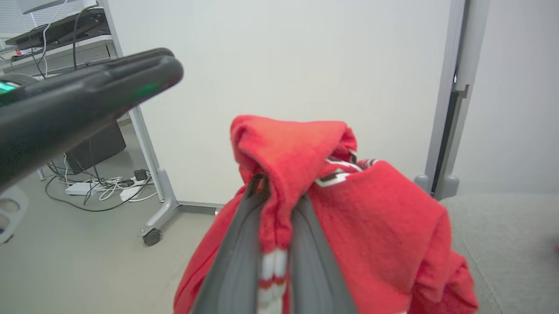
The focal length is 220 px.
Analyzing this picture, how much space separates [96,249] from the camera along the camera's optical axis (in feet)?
2.710

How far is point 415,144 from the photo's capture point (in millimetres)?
608

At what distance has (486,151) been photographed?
567mm

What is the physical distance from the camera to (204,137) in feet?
2.545

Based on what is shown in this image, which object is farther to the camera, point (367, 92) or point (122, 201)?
point (122, 201)

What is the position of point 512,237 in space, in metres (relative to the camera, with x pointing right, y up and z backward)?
(0.320, -0.112, -0.272)

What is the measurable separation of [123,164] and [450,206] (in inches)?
82.54

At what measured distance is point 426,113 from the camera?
56.6 centimetres

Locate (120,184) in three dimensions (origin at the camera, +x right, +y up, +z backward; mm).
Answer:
(-945, -174, -1268)

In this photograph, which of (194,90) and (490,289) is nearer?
(490,289)

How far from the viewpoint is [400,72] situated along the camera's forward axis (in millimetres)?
541

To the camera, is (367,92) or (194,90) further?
(194,90)

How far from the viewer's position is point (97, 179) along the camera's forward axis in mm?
1420

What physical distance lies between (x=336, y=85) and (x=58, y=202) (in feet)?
5.390

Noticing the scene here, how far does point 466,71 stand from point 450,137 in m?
0.175

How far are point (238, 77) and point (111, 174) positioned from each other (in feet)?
4.947

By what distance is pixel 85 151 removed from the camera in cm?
163.9
